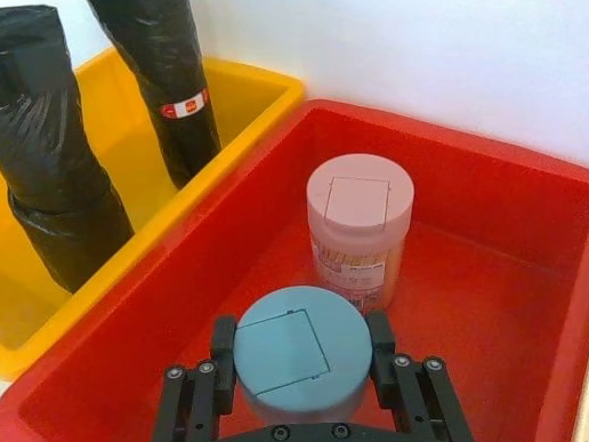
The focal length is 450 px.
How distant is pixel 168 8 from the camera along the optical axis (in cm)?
24.0

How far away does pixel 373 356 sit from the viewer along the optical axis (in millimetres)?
146

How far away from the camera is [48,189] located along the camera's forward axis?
204mm

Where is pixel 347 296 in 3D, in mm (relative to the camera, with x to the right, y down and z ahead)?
(28, 40, 236)

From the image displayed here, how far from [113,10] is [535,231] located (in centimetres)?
25.7

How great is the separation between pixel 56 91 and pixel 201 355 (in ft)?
0.489

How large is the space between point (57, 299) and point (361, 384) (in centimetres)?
21.6

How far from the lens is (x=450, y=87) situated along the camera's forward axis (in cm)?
25.6

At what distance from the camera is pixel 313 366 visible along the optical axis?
142 mm

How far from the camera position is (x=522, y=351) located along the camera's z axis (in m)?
0.232

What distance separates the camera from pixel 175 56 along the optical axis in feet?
0.845

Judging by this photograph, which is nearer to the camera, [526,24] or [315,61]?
[526,24]

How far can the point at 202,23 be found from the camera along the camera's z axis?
1.092ft

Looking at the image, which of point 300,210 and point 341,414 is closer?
point 341,414

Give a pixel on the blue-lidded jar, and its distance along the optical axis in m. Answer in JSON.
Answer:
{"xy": [299, 350], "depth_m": 0.146}

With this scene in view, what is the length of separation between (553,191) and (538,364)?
0.096 meters

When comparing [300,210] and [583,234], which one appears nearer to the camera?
[583,234]

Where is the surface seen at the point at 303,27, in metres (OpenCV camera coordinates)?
(0.005, -0.122, 0.286)
